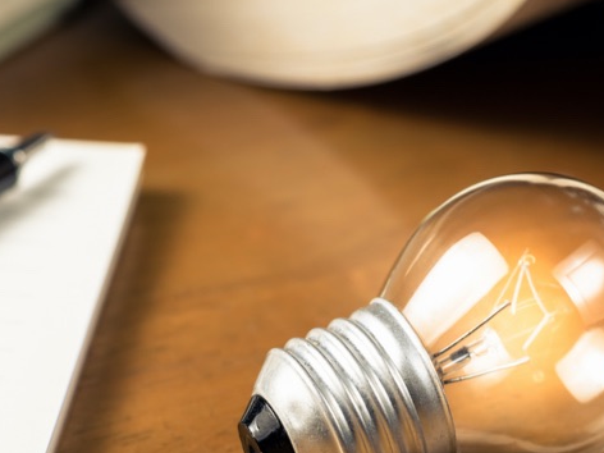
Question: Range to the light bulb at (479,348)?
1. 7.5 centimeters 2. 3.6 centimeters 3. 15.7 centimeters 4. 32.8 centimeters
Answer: 4

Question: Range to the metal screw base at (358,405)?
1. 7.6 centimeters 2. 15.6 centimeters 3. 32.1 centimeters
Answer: 3

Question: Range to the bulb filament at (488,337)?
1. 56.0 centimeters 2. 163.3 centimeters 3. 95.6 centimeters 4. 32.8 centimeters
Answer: 4

